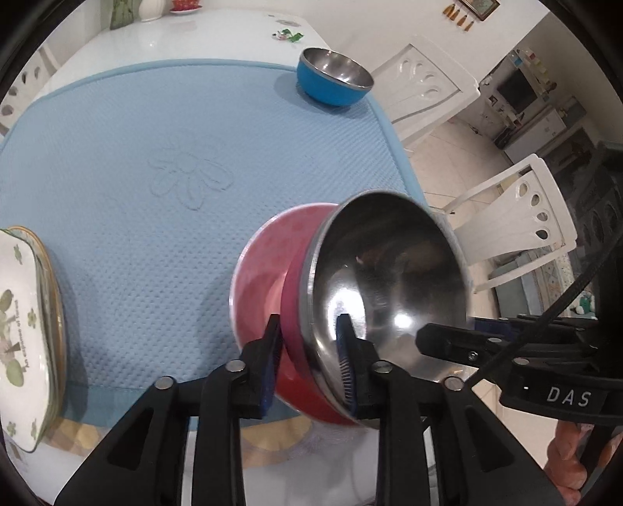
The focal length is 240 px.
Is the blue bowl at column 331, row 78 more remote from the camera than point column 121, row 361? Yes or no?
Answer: yes
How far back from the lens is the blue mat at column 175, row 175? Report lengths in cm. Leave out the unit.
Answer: 19.4
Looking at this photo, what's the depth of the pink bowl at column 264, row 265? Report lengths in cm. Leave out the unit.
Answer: 14.7
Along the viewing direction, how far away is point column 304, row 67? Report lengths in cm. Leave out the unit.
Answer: 24.4
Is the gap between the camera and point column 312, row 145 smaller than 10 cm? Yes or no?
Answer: no
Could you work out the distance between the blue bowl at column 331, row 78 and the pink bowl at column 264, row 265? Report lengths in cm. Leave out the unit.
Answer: 26.1
